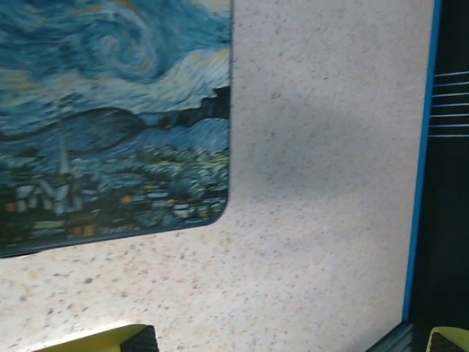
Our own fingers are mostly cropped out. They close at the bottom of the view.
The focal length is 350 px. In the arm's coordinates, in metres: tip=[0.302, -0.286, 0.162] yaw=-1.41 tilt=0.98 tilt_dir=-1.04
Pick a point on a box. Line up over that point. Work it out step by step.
Box: pixel (106, 116)
Where the gripper would land: (60, 251)
Offset right in the image ≈ -0.008 m (measured in the arm's xy plane; from this camera angle, the point appears right of the landing spot)
Offset up in the image ≈ 0.063 m
Image right, in the arm's axes = (cos(yaw), sin(yaw)) = (cos(-1.41), sin(-1.41)) = (0.160, -0.987)
Image up, in the arm's axes = (-sin(yaw), cos(yaw)) = (0.987, 0.160)
Move = offset right · image right + offset up · image up = -0.008 · (0.160, -0.987) + 0.063 · (0.987, 0.160) = (0.061, 0.018) m
New position = tip + move = (0.302, -0.286) + (0.061, 0.018) = (0.363, -0.268) m
Distance to move = √(0.061² + 0.018²) = 0.064 m
Lined up before the move (within 0.02 m)? 0.064 ≥ 0.02, so no
